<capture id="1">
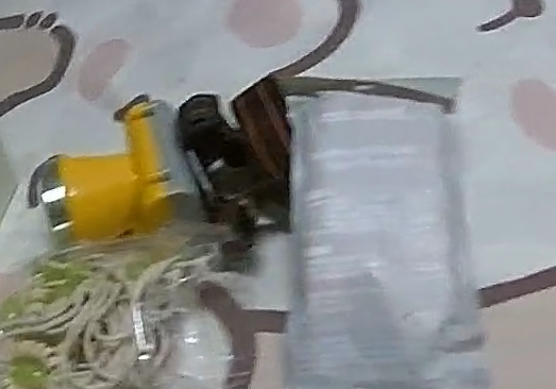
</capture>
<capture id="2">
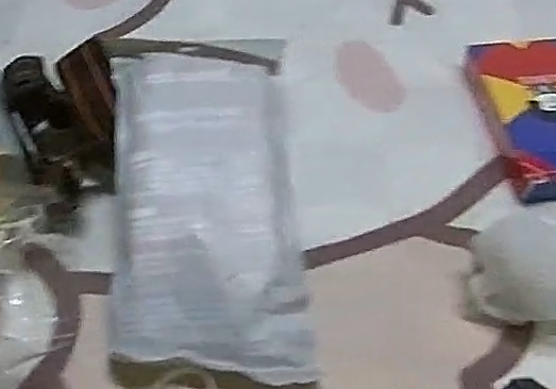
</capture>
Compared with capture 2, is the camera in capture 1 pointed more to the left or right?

Left

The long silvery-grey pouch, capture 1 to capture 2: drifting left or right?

Left

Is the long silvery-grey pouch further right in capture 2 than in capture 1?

No

